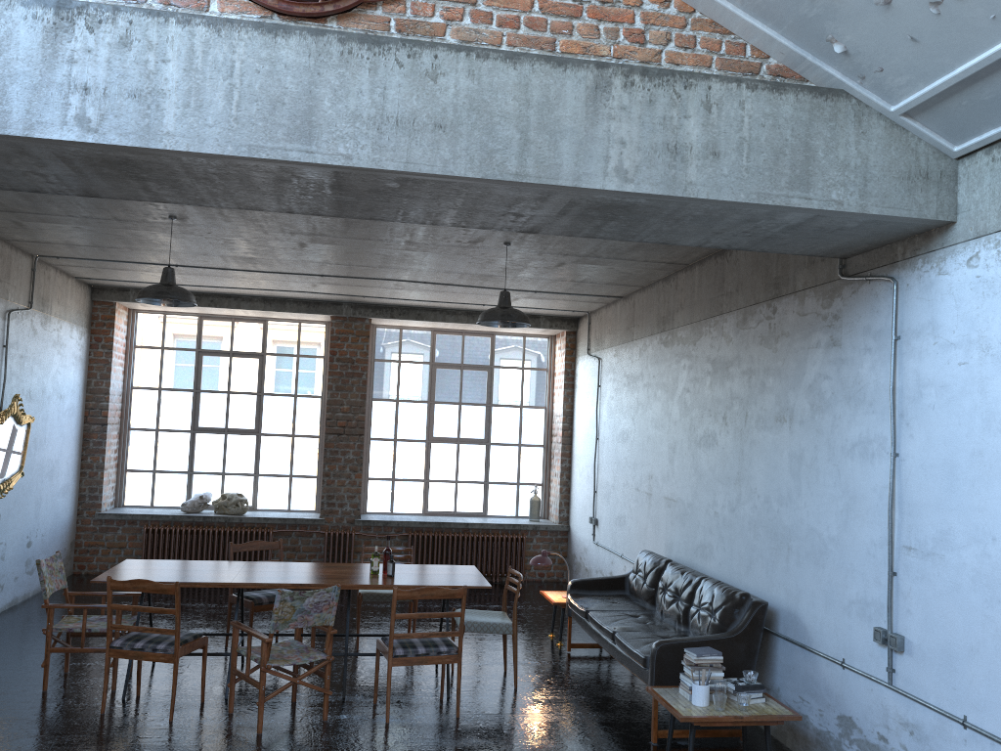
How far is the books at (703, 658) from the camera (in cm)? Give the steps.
Edge pixels: (684, 655), (723, 658)
Real size ≈ 26.5 cm
Size in the image = √((723 - 684)² + (658 - 655)²) = 39 px
Focal length ≈ 870 px
Distance from the camera = focal length × real size / size in the image = 870 × 26.5 / 39 = 591.2 cm
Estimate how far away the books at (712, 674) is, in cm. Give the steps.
Edge pixels: (682, 673), (724, 675)
Real size ≈ 28.5 cm
Size in the image = √((724 - 682)² + (675 - 673)²) = 42 px
Distance from the camera = focal length × real size / size in the image = 870 × 28.5 / 42 = 590.4 cm
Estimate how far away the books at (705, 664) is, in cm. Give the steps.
Edge pixels: (681, 662), (722, 663)
Real size ≈ 27.5 cm
Size in the image = √((722 - 681)² + (663 - 662)²) = 41 px
Distance from the camera = focal length × real size / size in the image = 870 × 27.5 / 41 = 583.5 cm
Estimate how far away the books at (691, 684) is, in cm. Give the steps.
Edge pixels: (679, 683), (709, 688)
Real size ≈ 20.7 cm
Size in the image = √((709 - 679)² + (688 - 683)²) = 30 px
Distance from the camera = focal length × real size / size in the image = 870 × 20.7 / 30 = 600.3 cm
